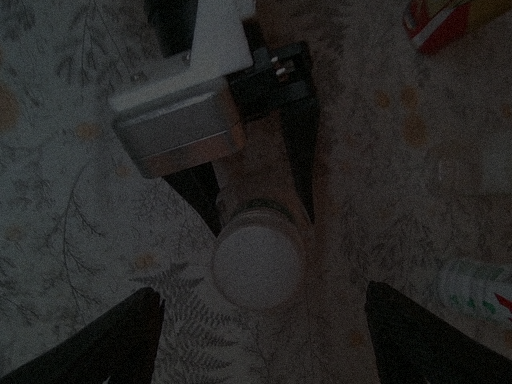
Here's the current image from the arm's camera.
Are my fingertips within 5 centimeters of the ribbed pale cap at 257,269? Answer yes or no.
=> yes
